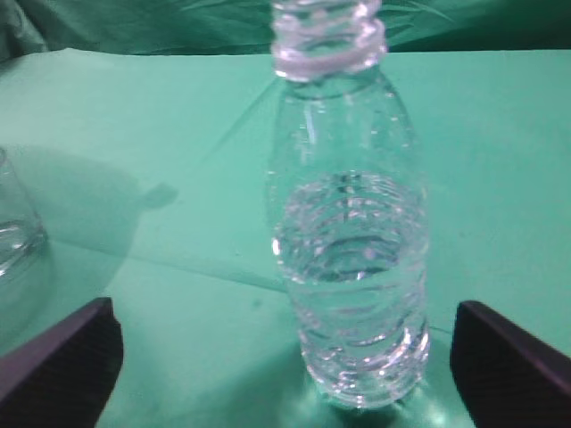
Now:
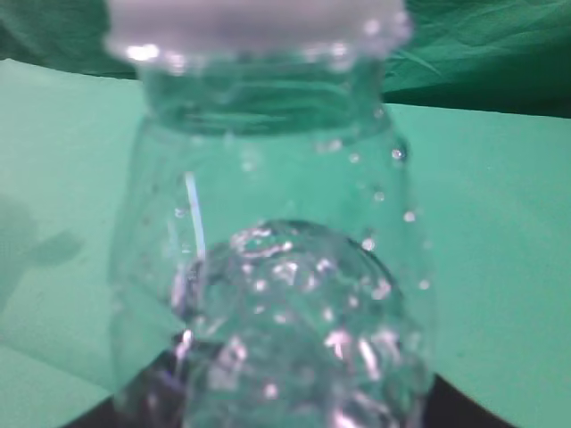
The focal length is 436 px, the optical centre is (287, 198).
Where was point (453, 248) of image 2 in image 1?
[462, 167]
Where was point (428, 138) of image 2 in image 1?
[444, 81]
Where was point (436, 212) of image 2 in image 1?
[449, 141]
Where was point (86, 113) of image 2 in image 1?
[149, 90]
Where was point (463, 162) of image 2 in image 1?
[473, 99]
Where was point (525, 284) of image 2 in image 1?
[517, 187]
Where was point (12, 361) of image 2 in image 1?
[151, 269]
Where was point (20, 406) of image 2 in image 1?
[165, 294]
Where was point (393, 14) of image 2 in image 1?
out of view
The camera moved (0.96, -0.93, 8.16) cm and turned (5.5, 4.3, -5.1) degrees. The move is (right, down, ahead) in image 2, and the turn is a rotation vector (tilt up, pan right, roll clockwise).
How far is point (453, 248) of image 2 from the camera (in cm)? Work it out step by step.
In image 1: (462, 167)
Lens distortion: small
With the camera's turn undone = (462, 167) rotated by (-5.5, -4.3, 5.1) degrees = (425, 223)
Shift in x = 425 - 453 = -28 px
Pixels from centre = 425 - 287 = 138 px
Depth = (focal length * move right - pixels from centre * move ahead) / shift = (436 * 0.96 - 138 * 8.16) / (-28) = (418.56 - 1126.08) / (-28) = -707.52 / (-28) = 25.3 cm
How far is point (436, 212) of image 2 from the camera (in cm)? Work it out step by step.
In image 1: (449, 141)
Lens distortion: small
With the camera's turn undone = (449, 141) rotated by (-5.5, -4.3, 5.1) degrees = (414, 197)
Shift in x = 414 - 436 = -22 px
Pixels from centre = 414 - 287 = 127 px
Depth = (focal length * move right - pixels from centre * move ahead) / shift = (436 * 0.96 - 127 * 8.16) / (-22) = (418.56 - 1036.32) / (-22) = -617.76 / (-22) = 28.1 cm
